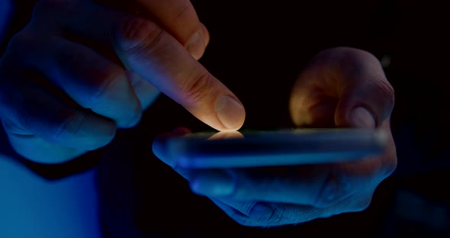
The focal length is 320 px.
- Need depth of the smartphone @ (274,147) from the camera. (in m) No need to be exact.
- 0.11 meters
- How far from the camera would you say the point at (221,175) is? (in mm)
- 119 millimeters
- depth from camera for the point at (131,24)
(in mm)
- 157 millimeters
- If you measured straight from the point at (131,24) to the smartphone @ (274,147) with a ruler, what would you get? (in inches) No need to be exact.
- 4 inches
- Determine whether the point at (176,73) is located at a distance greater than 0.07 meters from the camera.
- Yep
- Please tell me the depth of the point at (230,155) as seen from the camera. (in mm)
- 107 millimeters
